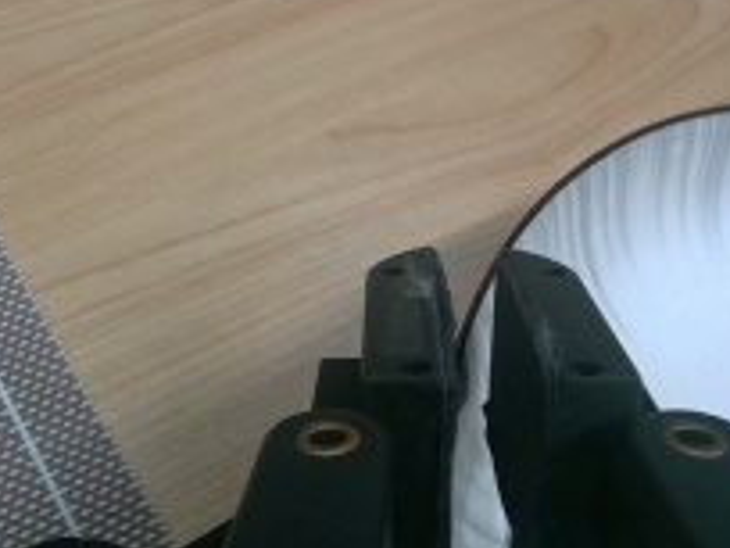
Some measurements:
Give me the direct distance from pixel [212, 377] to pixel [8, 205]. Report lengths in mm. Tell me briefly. Straight line: 60 millimeters.
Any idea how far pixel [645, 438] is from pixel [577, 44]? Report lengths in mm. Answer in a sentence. It comes to 184 millimeters.
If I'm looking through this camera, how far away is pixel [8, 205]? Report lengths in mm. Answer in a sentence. I'd say 169 millimeters.
